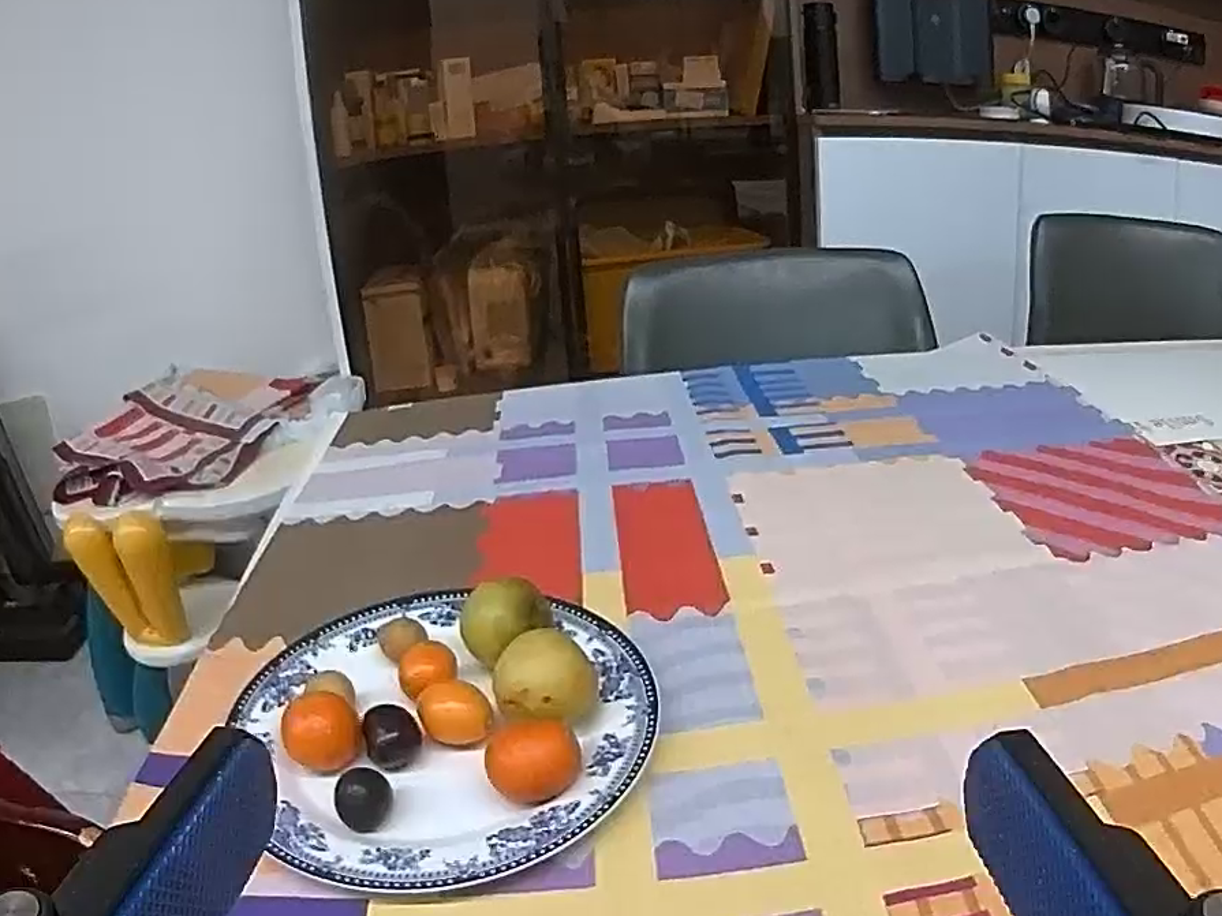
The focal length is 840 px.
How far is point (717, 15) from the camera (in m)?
1.356
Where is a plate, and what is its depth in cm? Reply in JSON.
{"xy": [451, 830], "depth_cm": 33.6}
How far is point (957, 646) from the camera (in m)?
0.427
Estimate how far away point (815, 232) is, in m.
1.341
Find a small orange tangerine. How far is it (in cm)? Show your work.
Location: (534, 755)
Edges: (485, 761), (580, 761)
Size in pixels = 580 - 485 = 95 px
Actual size: about 4.0 cm
Depth = focal length * actual size / size in pixels = 840 * 4.0 / 95 = 35.4 cm
